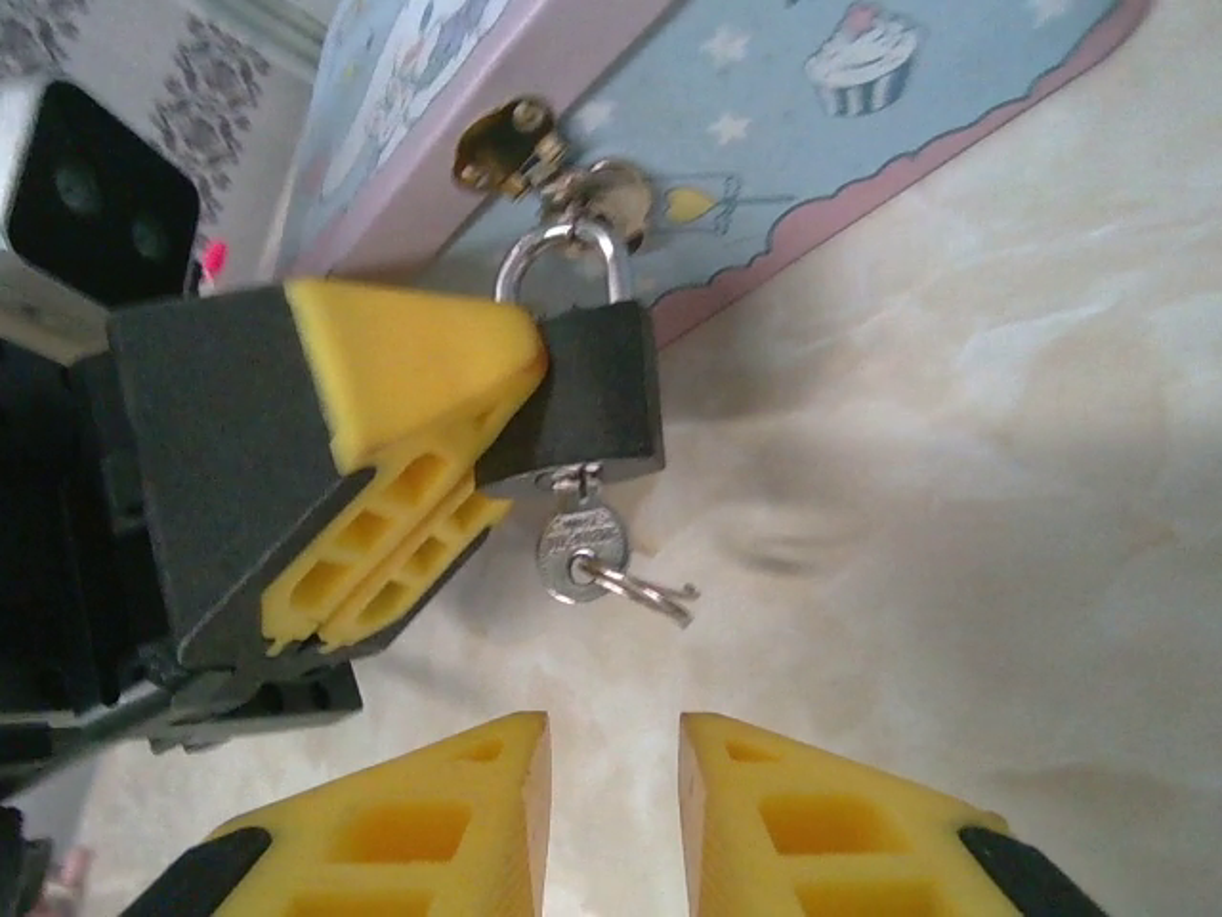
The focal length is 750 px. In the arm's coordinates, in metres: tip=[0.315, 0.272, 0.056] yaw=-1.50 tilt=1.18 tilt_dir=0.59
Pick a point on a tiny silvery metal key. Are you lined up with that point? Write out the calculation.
Tiny silvery metal key: pixel (571, 545)
Spot straight below the gripper: (832, 772)
Offset right in the picture ≈ -0.014 m
Offset up in the picture ≈ 0.032 m
Picture right, in the arm's axes = (cos(yaw), sin(yaw)) = (cos(-1.50), sin(-1.50)) = (0.071, -0.997)
Picture up, in the arm's axes = (-sin(yaw), cos(yaw)) = (0.997, 0.071)
Move = offset right · picture right + offset up · picture up = -0.014 · (0.071, -0.997) + 0.032 · (0.997, 0.071) = (0.031, 0.016) m
New position = tip + move = (0.315, 0.272) + (0.031, 0.016) = (0.346, 0.288) m
Length of the move = √(0.031² + 0.016²) = 0.035 m
Lined up (within 0.02 m)? 0.035 ≥ 0.02, so no
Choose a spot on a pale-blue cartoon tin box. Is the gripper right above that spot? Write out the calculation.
Pale-blue cartoon tin box: pixel (917, 115)
Spot straight below the gripper: (832, 772)
Offset right in the picture ≈ 0.044 m
Offset up in the picture ≈ 0.098 m
Picture right, in the arm's axes = (cos(yaw), sin(yaw)) = (cos(-1.50), sin(-1.50)) = (0.071, -0.997)
Picture up, in the arm's axes = (-sin(yaw), cos(yaw)) = (0.997, 0.071)
Move = offset right · picture right + offset up · picture up = 0.044 · (0.071, -0.997) + 0.098 · (0.997, 0.071) = (0.101, -0.037) m
New position = tip + move = (0.315, 0.272) + (0.101, -0.037) = (0.416, 0.235) m
Length of the move = √(0.101² + (-0.037)²) = 0.108 m
Lined up (within 0.02 m)? 0.108 ≥ 0.02, so no
